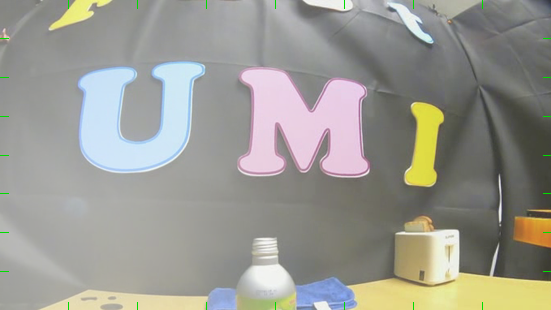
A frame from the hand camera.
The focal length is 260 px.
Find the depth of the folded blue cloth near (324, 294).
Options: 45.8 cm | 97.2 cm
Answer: 45.8 cm
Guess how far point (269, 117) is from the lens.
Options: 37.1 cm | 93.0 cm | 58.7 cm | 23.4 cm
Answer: 58.7 cm
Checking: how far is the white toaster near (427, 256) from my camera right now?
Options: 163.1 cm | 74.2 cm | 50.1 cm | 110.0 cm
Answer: 50.1 cm
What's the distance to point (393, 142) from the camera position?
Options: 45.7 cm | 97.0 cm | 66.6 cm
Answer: 66.6 cm
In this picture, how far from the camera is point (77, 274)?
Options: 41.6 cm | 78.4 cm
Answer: 41.6 cm
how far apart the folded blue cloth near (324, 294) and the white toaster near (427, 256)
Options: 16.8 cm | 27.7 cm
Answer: 27.7 cm
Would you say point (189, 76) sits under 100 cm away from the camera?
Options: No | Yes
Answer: Yes
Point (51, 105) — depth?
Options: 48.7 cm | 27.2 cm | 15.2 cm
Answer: 48.7 cm
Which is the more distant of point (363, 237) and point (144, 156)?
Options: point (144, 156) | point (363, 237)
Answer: point (363, 237)
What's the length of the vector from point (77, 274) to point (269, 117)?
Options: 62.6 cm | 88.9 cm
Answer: 62.6 cm
